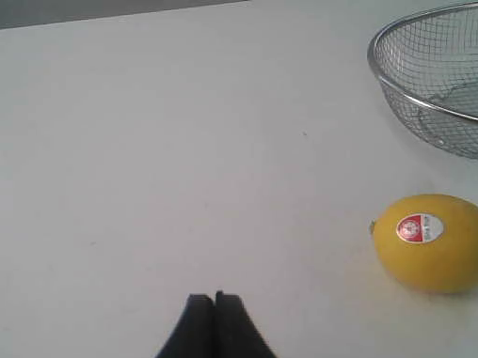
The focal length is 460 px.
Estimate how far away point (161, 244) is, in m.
0.319
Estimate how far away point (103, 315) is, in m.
0.277
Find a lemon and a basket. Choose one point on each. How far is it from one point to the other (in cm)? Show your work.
Lemon: pixel (438, 241), depth ≈ 24.1 cm
Basket: pixel (439, 61), depth ≈ 44.3 cm
Gap across the image ≈ 18.5 cm
Depth gap = 44.3 - 24.1 = 20.2 cm
Total distance = √(gap across the image² + depth gap²) = √(18.5² + 20.2²) = 27.4 cm
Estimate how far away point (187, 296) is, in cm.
28.3
